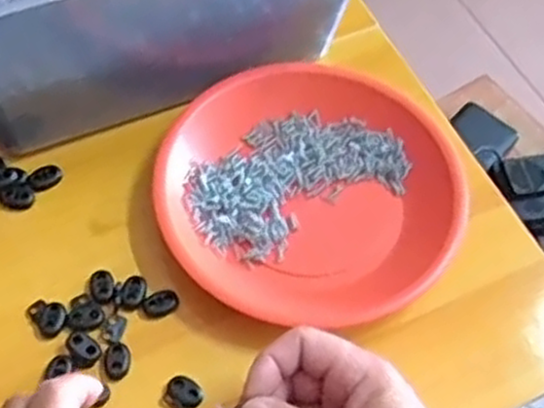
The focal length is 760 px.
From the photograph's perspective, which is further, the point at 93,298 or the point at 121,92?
the point at 121,92

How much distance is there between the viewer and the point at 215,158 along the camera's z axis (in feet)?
1.719

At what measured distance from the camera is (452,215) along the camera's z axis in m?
0.482

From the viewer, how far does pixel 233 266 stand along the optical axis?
472 millimetres

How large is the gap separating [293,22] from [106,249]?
0.201 meters

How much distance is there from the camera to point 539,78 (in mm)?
1794

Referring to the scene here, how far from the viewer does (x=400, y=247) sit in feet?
1.596

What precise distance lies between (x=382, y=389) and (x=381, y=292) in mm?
105

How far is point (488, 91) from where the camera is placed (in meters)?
0.924

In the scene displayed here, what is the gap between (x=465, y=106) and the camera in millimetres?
895

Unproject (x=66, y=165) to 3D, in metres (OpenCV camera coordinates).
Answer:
(-0.137, -0.025, 0.510)

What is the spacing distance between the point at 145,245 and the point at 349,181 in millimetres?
142

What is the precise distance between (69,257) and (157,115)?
0.380ft

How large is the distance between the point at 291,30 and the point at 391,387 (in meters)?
0.274

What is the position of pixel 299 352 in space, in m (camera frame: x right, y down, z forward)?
(0.014, 0.076, 0.386)

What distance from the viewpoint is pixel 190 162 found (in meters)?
0.499

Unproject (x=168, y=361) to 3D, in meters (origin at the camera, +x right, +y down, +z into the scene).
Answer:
(-0.061, 0.093, 0.443)

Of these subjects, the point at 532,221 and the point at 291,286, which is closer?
the point at 291,286

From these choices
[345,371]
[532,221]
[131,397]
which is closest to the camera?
[345,371]

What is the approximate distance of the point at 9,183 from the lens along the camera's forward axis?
1.635ft

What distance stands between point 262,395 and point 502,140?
1.940 feet

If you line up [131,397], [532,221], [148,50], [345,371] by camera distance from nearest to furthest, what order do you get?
[345,371] → [131,397] → [148,50] → [532,221]

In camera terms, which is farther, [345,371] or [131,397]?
[131,397]
